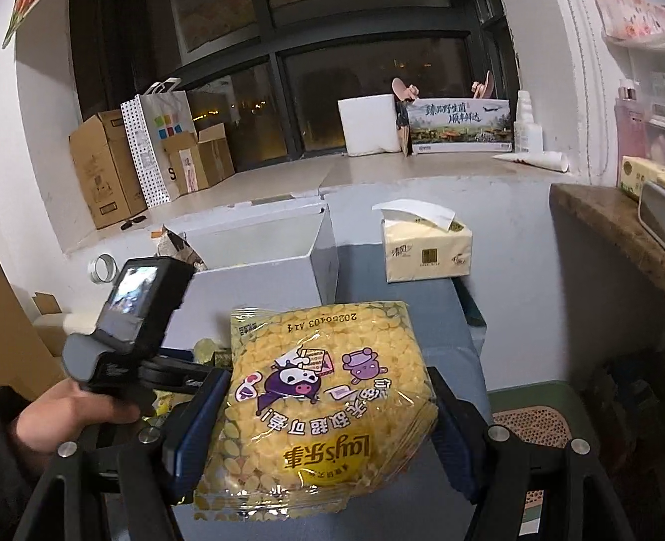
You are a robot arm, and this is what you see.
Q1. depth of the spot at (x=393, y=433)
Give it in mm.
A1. 82 mm

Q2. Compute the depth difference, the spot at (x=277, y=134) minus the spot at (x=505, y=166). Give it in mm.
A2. 486 mm

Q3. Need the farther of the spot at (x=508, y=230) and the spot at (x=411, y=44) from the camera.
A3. the spot at (x=411, y=44)

